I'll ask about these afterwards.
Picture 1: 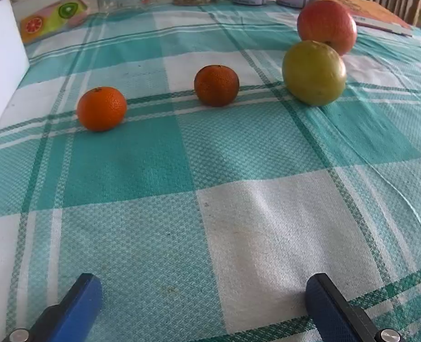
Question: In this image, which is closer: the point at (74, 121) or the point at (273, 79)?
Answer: point at (74, 121)

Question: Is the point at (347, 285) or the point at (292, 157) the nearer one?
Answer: point at (347, 285)

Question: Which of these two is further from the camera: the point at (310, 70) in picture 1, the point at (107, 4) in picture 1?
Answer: point at (107, 4) in picture 1

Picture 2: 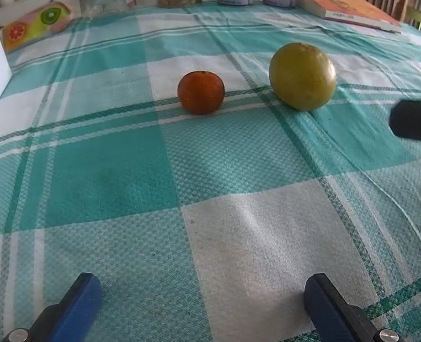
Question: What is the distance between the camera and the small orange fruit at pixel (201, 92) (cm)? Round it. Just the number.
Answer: 18

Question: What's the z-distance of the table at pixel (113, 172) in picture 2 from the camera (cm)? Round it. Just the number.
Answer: 15

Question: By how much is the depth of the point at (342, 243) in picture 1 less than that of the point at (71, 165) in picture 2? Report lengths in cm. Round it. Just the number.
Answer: 3

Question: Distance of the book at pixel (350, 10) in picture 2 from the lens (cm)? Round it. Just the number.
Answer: 41

